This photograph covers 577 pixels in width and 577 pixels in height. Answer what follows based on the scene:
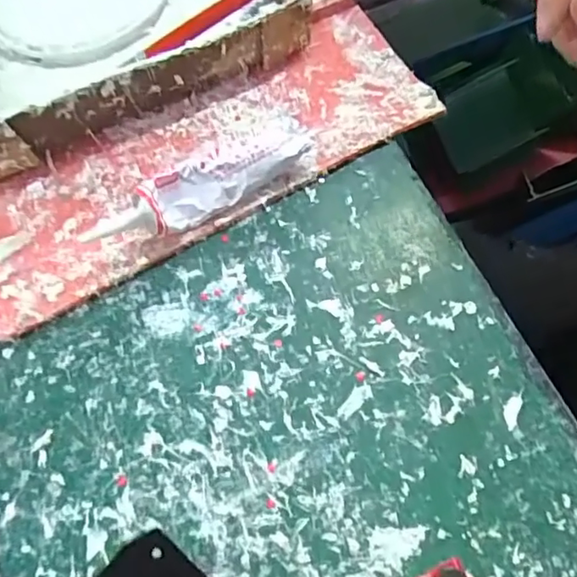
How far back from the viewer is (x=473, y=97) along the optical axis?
3.223 ft

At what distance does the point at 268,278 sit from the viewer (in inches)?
11.66

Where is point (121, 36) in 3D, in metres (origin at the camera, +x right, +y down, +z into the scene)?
(-0.105, -0.159, 0.345)

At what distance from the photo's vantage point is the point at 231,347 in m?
0.283

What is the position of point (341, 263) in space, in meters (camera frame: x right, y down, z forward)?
(0.028, -0.014, 0.298)

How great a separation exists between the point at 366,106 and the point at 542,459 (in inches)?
8.35

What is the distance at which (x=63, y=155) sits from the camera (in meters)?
0.330

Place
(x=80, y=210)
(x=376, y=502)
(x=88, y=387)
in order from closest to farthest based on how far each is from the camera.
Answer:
(x=376, y=502)
(x=88, y=387)
(x=80, y=210)

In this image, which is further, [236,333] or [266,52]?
[266,52]

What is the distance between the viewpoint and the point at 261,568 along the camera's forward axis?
0.808 feet

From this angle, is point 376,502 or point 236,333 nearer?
point 376,502

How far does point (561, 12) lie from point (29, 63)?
0.999 feet

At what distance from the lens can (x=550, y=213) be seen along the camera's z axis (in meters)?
1.044

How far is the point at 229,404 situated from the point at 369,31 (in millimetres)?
251

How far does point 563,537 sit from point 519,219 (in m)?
0.875

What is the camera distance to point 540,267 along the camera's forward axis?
1.095 metres

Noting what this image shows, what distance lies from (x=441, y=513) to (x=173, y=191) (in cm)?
20.3

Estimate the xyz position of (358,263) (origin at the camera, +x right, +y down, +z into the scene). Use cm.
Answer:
(3.8, -1.4, 29.8)

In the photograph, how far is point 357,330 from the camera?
0.284 metres

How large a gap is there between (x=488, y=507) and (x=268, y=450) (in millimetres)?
100

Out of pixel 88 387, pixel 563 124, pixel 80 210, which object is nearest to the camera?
pixel 88 387

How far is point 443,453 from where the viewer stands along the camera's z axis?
0.853ft

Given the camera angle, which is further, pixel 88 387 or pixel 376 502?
pixel 88 387
